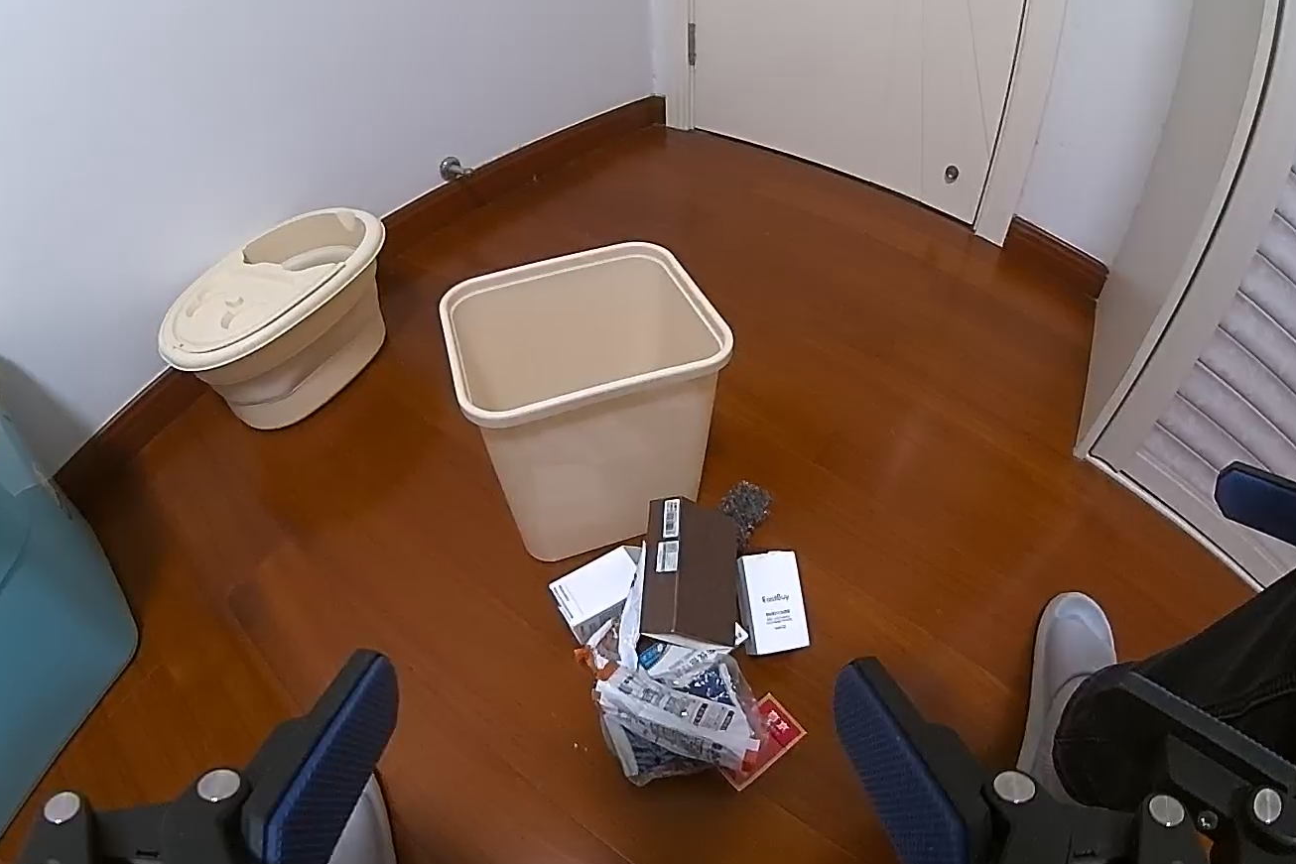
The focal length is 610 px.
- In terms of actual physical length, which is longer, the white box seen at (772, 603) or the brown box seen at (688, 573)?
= brown box
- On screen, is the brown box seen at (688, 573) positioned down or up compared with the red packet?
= up
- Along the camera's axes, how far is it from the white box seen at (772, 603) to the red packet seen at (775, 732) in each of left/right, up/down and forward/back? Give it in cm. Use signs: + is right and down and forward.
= 0.2, 12.1, -3.0
